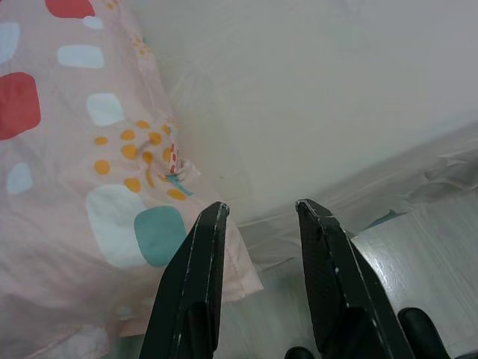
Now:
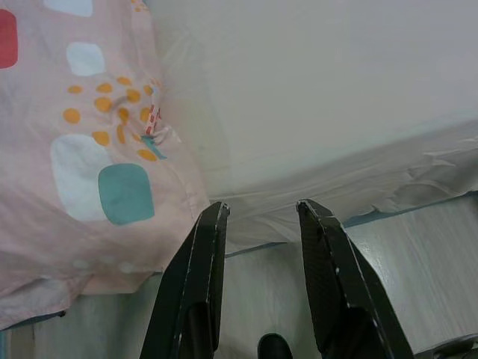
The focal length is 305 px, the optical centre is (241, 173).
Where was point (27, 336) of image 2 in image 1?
out of view
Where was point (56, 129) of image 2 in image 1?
[89, 182]
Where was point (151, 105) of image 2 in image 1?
[172, 144]
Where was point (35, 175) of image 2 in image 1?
[73, 229]
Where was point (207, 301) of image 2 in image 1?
on the gripper
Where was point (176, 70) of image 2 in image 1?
[186, 104]
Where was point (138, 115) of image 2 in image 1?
[161, 156]
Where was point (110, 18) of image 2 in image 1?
[120, 65]
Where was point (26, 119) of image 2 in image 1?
[59, 176]
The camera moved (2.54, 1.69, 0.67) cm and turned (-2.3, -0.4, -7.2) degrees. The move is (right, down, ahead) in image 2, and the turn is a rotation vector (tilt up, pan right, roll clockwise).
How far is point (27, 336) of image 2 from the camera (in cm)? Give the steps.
Same point in image 1: out of view, so can't triangulate
Depth ≈ 73.1 cm
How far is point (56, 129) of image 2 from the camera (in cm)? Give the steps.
Same point in image 1: (89, 182)
Lens distortion: small
With the camera's turn undone = (89, 182) rotated by (2.3, 0.4, 7.2) degrees = (92, 151)
Shift in x = 92 − 56 = 36 px
Pixels from centre = 92 − 241 = -149 px
Depth = (focal length × move right − pixels from centre × move ahead) / shift = (305 × 2.54 − (-149) × 0.67) / 36 = (774.7 − (-99.83)) / 36 = 874.53 / 36 = 24.3 cm
